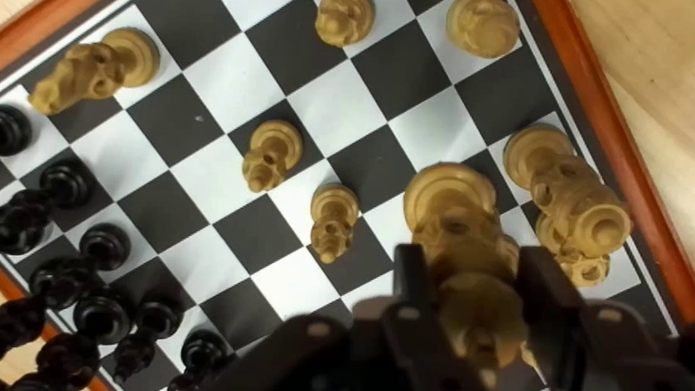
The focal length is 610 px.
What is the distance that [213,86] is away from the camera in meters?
0.328

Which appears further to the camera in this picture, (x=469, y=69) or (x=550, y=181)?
(x=469, y=69)

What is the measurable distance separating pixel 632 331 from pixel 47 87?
0.226m

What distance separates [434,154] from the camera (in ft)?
1.088

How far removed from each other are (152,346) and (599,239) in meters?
0.243

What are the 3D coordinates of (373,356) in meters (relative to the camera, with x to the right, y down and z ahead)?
(0.005, 0.032, 0.118)

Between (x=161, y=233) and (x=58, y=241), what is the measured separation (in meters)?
0.064

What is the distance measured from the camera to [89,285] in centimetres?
32.2

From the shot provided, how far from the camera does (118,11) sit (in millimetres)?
318

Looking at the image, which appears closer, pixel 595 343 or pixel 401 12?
pixel 595 343

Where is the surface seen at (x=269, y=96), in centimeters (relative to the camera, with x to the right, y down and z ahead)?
(-4.1, -5.2, 32.7)

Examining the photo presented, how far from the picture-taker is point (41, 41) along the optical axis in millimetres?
328

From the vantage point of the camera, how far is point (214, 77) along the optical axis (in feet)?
1.069

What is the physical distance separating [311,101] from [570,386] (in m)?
0.226

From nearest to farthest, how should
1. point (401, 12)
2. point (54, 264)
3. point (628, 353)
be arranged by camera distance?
point (628, 353) → point (401, 12) → point (54, 264)

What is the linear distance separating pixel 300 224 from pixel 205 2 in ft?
0.420

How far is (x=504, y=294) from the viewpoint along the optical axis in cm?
15.7

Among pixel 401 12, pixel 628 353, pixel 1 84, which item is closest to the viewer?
pixel 628 353

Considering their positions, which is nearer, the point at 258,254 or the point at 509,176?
the point at 509,176

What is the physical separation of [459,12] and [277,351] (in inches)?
8.98

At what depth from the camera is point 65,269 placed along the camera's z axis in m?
0.317

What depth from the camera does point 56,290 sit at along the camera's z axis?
311mm

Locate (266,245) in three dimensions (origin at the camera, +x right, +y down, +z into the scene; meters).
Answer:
(-0.048, 0.030, 0.358)
